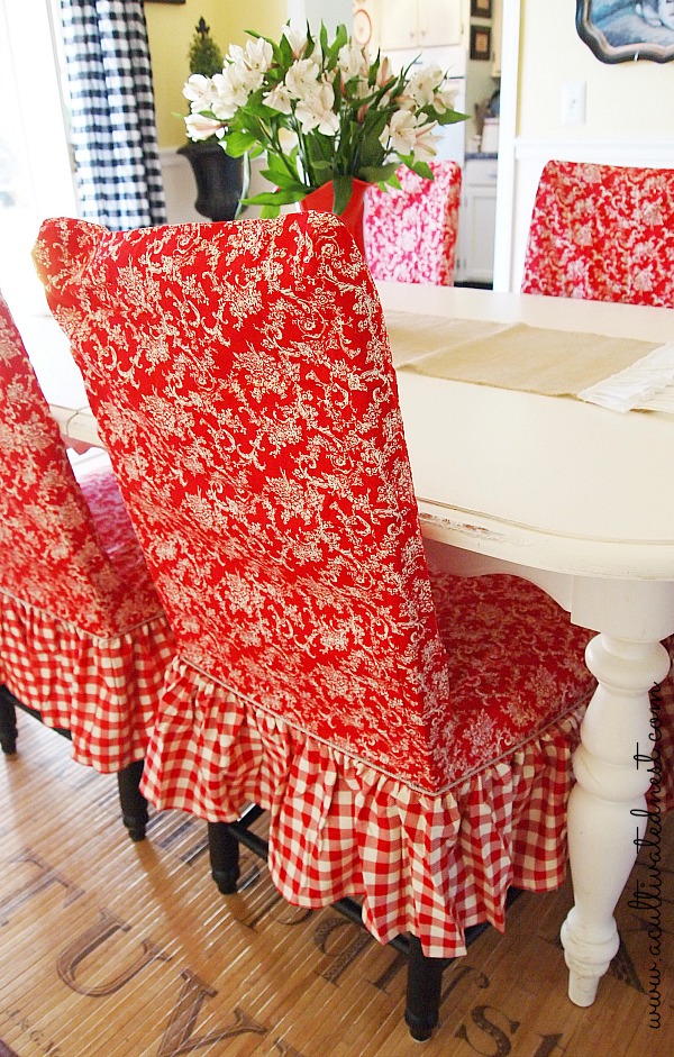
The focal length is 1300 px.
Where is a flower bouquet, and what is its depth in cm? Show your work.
Pixel: (320, 115)
Edge pixels: (185, 97), (464, 119)
Apparent size = √((464 − 185)² + (119 − 97)²) = 280 px
Physical size ≈ 46.0 cm
Depth = focal length × physical size ÷ apparent size = 1300 × 46.0 ÷ 280 = 213.6 cm
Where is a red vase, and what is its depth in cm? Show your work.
Pixel: (348, 213)
Edge pixels: (311, 191), (362, 220)
Apparent size = √((362 − 311)² + (220 − 191)²) = 59 px
Physical size ≈ 10.0 cm
Depth = focal length × physical size ÷ apparent size = 1300 × 10.0 ÷ 59 = 220.3 cm
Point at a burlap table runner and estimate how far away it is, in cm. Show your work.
Pixel: (510, 353)
Edge pixels: (391, 342), (658, 346)
Apparent size = √((658 − 391)² + (346 − 342)²) = 267 px
Physical size ≈ 43.8 cm
Depth = focal length × physical size ÷ apparent size = 1300 × 43.8 ÷ 267 = 213.3 cm
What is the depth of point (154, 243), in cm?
150.0
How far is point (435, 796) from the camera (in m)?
1.729
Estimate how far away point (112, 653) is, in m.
2.073
